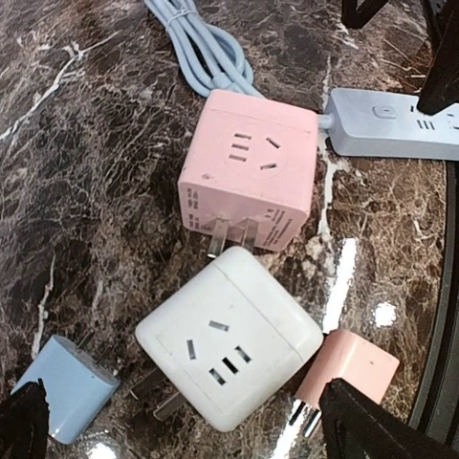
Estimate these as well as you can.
For alignment with the small pink plug at (349, 358), what lateral step should the arm take? Tell me briefly.
Answer: Should be 3.1 inches right.
How far in front of the end effector tip, along its axis, is the small pink plug at (349, 358)? Tell me briefly.
Answer: Roughly 1.5 inches ahead of the tips.
